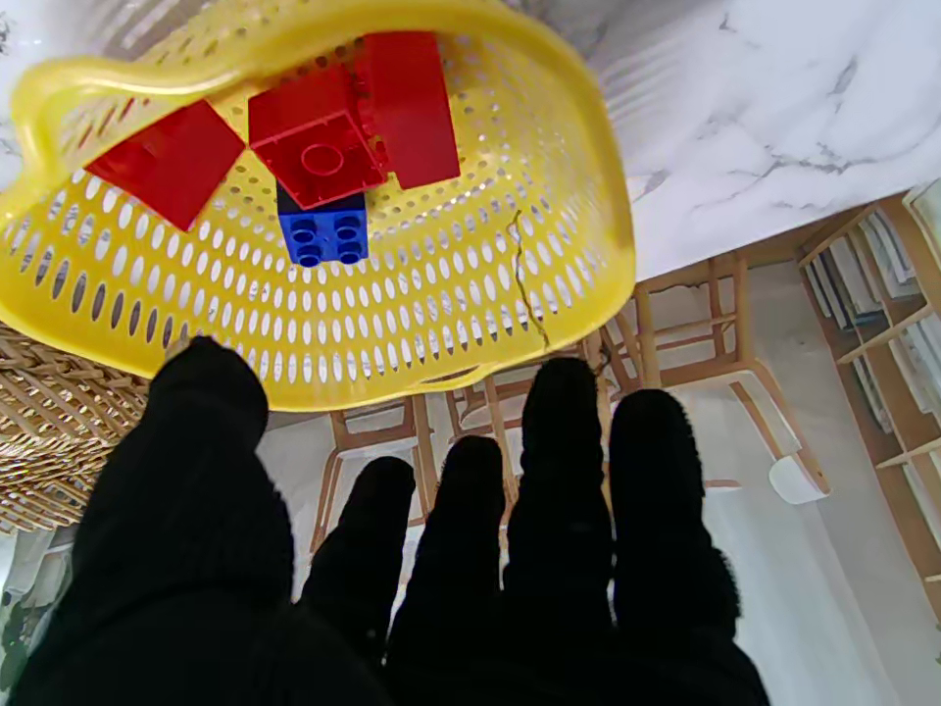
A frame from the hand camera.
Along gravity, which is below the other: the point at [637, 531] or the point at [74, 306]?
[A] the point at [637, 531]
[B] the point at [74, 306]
[B] the point at [74, 306]
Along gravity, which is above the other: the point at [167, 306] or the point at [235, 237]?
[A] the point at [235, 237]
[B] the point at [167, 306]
[B] the point at [167, 306]
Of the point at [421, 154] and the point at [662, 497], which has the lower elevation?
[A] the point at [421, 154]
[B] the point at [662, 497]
[A] the point at [421, 154]
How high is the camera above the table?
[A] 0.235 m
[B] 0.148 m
[B] 0.148 m
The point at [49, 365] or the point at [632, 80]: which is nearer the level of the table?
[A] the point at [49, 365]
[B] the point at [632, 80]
[B] the point at [632, 80]
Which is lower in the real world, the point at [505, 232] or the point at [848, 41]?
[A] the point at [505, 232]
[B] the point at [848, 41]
[B] the point at [848, 41]
